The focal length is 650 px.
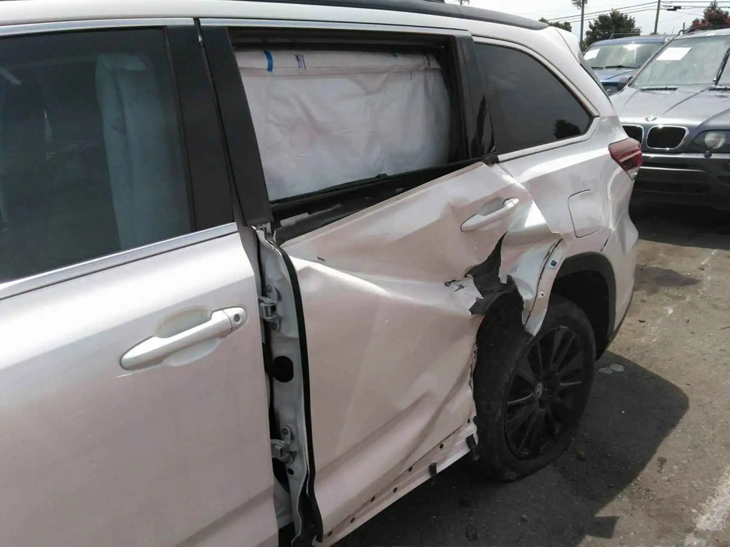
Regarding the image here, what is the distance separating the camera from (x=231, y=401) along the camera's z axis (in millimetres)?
1629

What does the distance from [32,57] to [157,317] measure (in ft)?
2.10

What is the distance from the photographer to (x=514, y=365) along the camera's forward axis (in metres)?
2.56

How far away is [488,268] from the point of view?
94.8 inches

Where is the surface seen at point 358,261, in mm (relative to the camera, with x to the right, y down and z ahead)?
(-20, -35, 1946)

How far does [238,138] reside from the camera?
1752mm

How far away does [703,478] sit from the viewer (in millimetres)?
2847

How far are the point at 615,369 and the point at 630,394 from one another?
296mm

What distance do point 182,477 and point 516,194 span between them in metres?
1.54

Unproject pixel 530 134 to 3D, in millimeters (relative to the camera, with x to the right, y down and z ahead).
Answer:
(697, -586, 2719)

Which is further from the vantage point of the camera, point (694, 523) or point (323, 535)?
point (694, 523)

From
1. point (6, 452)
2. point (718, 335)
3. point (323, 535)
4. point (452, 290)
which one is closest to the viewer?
point (6, 452)

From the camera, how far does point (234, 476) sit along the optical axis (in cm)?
168

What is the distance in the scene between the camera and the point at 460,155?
2.44m

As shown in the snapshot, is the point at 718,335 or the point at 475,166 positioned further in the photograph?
the point at 718,335

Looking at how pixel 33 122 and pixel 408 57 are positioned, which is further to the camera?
pixel 408 57

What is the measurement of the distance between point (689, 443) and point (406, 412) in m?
1.75

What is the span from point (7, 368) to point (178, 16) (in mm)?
952

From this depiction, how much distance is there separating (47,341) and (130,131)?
0.58m

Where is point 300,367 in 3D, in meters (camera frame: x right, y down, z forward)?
(-0.17, 0.25, 1.75)

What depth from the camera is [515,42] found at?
2.77 meters

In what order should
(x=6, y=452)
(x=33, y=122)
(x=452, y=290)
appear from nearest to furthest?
(x=6, y=452) < (x=33, y=122) < (x=452, y=290)

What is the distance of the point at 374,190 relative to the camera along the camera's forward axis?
2087 millimetres
